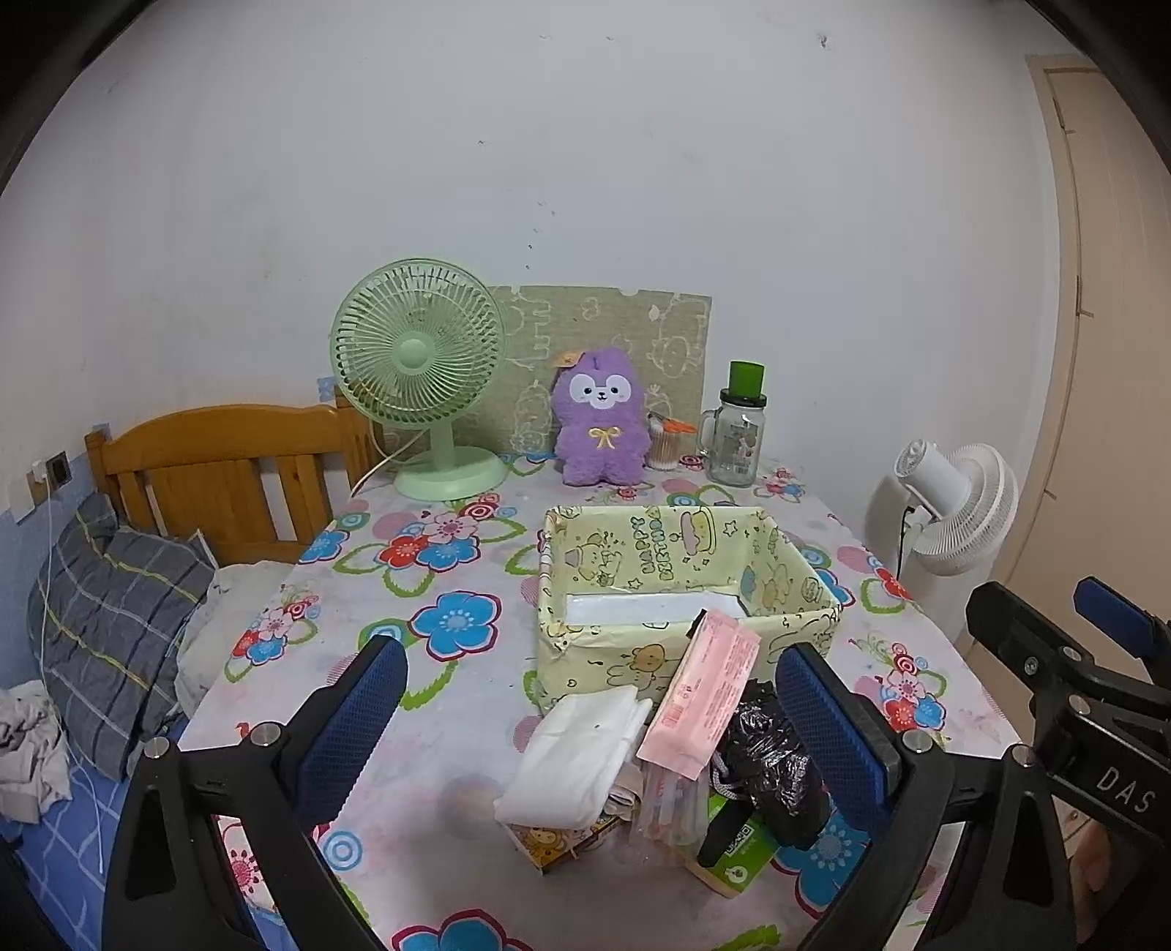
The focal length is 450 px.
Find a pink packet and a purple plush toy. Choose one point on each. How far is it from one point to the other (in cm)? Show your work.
Pink packet: pixel (702, 690), depth ≈ 22.3 cm
Purple plush toy: pixel (600, 418), depth ≈ 63.2 cm
Difference across the image ≈ 23.3 cm
Depth difference = 63.2 - 22.3 = 40.9 cm
Total distance = sqrt(difference across the image^2 + depth difference^2) = sqrt(23.3^2 + 40.9^2) = 47.1 cm
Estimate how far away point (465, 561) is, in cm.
47.2
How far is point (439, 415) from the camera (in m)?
0.538
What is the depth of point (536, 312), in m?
0.665
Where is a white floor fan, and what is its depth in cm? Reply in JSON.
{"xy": [952, 505], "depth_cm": 65.3}
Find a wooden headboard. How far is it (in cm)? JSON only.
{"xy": [226, 467], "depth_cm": 69.2}
